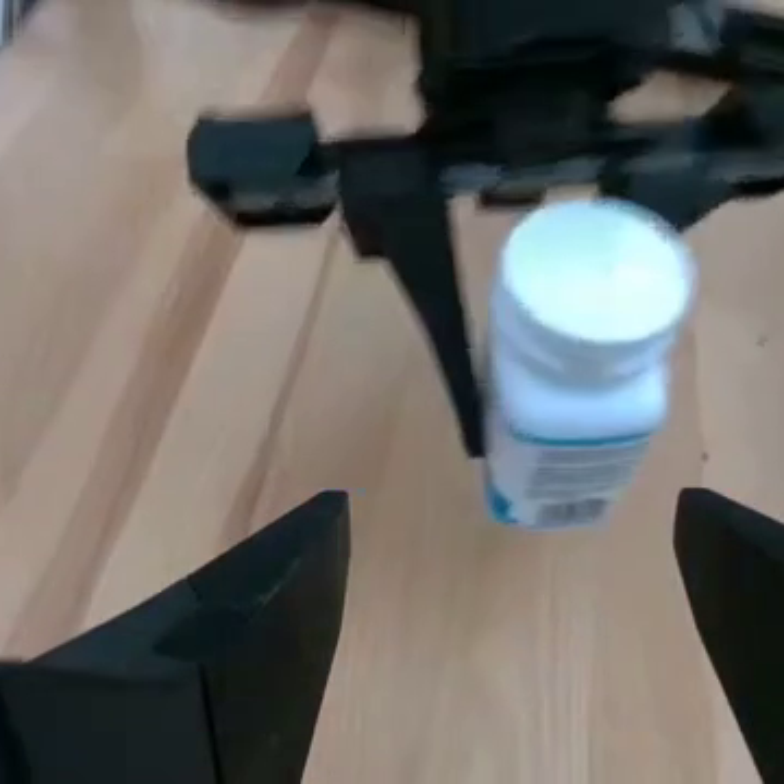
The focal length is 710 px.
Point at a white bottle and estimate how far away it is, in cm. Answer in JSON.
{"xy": [597, 273], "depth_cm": 13.8}
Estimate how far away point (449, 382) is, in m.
0.202
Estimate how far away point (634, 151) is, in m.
0.197
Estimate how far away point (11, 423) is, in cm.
28.9
